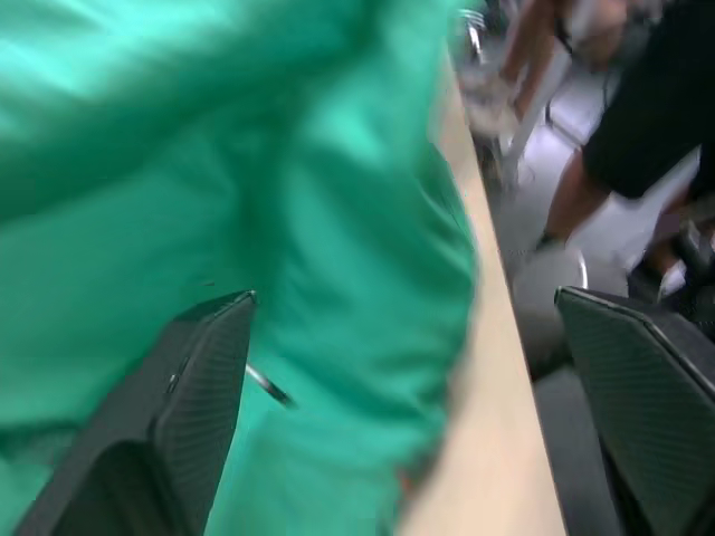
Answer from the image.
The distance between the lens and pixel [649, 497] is 7.1 cm.
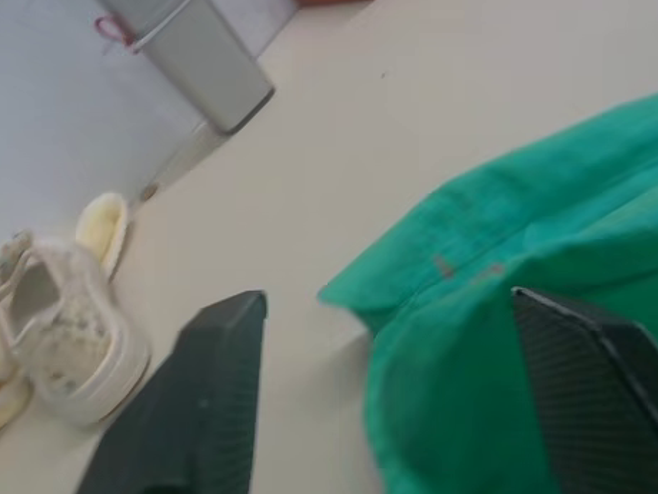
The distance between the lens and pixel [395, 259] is 20.9 cm.
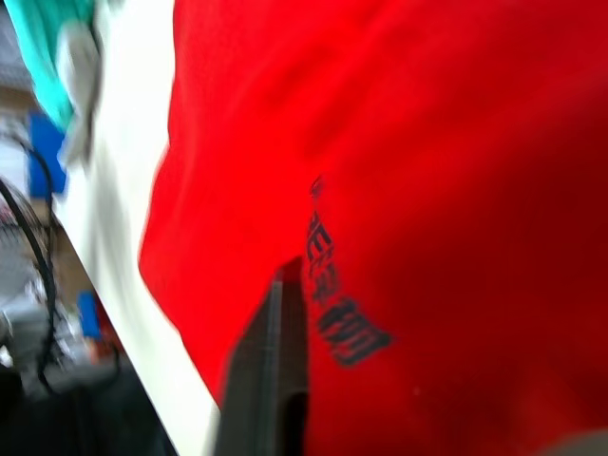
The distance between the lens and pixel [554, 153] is 7.0 cm.
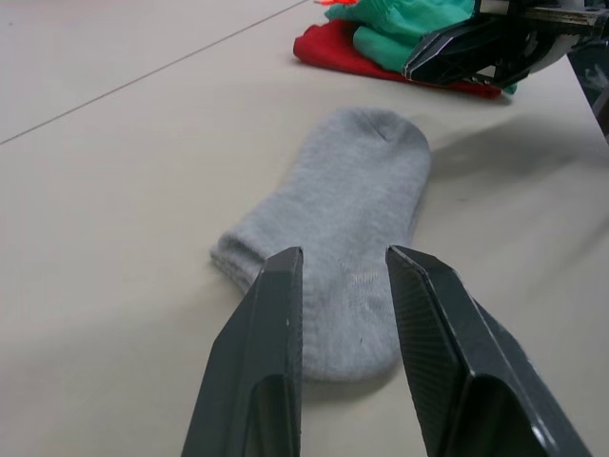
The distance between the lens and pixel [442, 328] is 6.3 cm.
